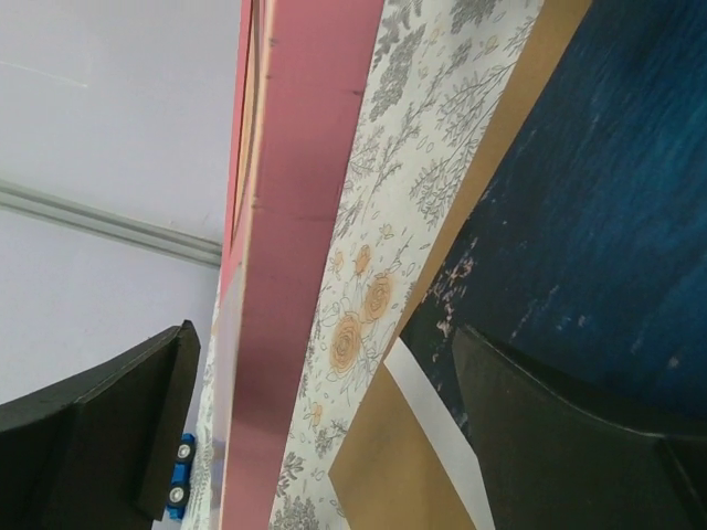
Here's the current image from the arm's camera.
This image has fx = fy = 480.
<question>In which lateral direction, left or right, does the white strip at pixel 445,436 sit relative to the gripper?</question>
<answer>Right.</answer>
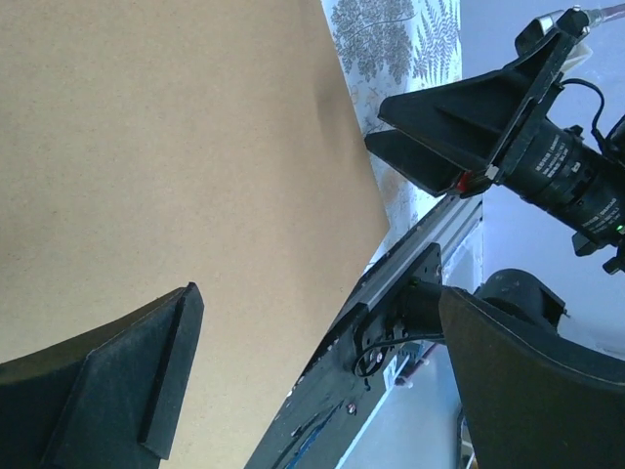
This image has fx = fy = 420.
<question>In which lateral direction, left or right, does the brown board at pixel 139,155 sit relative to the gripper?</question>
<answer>Left.</answer>
